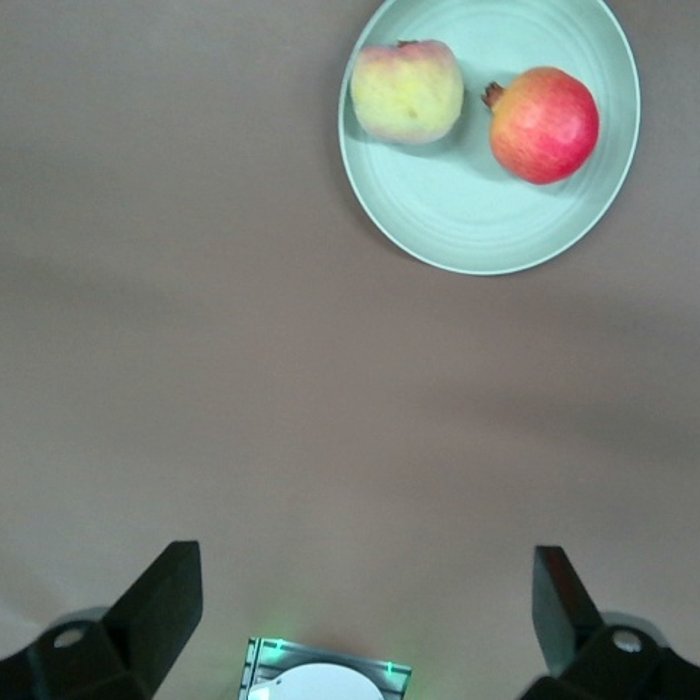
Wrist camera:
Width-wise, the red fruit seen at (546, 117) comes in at 7.3 cm.
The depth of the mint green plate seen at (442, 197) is 46.2 cm.
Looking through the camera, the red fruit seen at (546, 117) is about 37.6 cm away.
